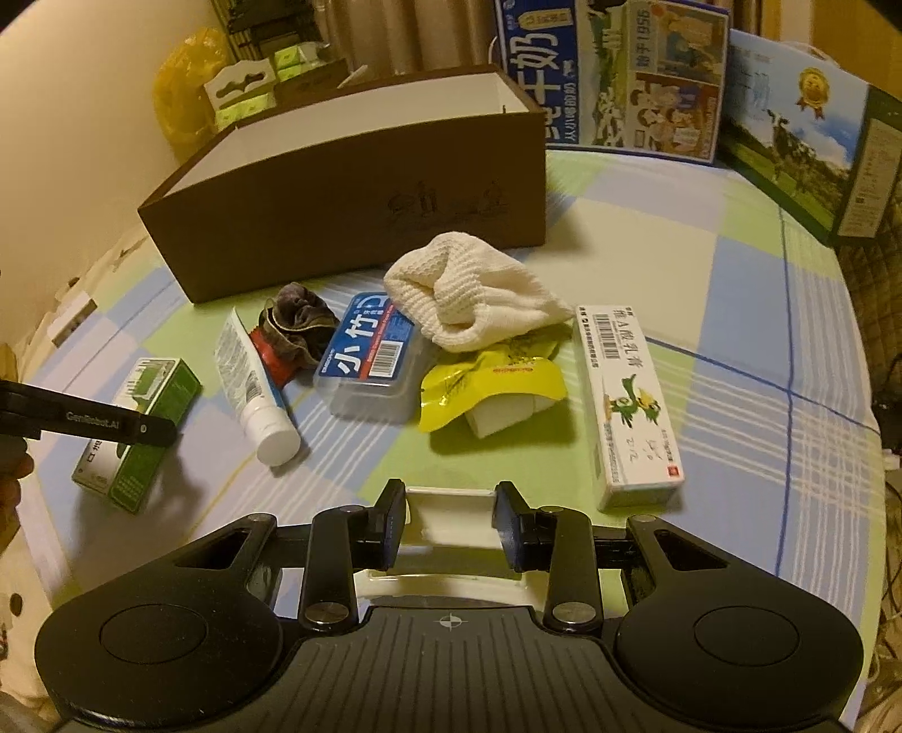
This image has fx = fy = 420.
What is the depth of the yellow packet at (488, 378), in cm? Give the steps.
Physical span ≈ 7.5 cm
Opposite edges: (421, 395), (554, 363)
Apparent span = √((554 − 421)² + (395 − 363)²) = 137 px
Depth = focal length × physical span ÷ apparent span = 420 × 7.5 ÷ 137 = 23.0 cm
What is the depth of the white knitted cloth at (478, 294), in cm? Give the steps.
Physical span ≈ 6.5 cm
Opposite edges: (436, 343), (511, 257)
Apparent span = √((511 − 436)² + (343 − 257)²) = 114 px
Depth = focal length × physical span ÷ apparent span = 420 × 6.5 ÷ 114 = 23.9 cm
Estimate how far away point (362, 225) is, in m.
0.310
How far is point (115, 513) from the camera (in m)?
0.217
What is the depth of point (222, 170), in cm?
40.1
